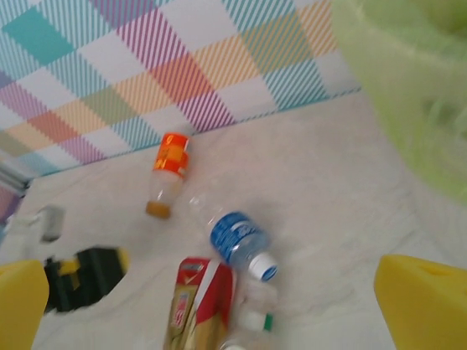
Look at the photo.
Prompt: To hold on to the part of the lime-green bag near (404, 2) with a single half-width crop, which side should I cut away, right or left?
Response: Left

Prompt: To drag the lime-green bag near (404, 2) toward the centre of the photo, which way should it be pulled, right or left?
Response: Left

